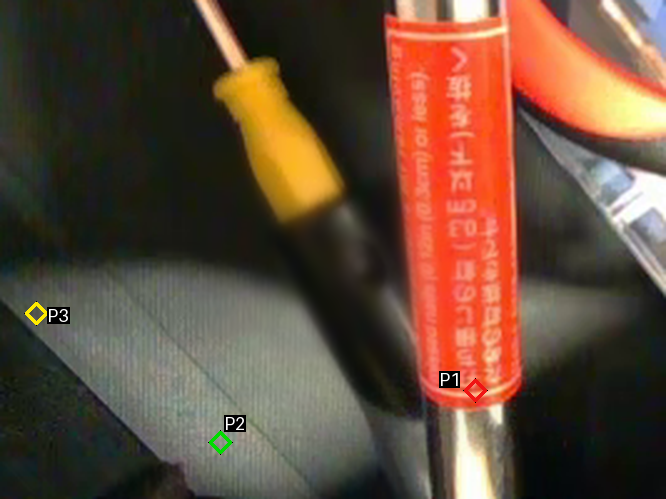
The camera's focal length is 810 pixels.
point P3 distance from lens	14.8 centimeters.
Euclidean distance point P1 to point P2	8.1 centimeters.
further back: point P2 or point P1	Point P2.
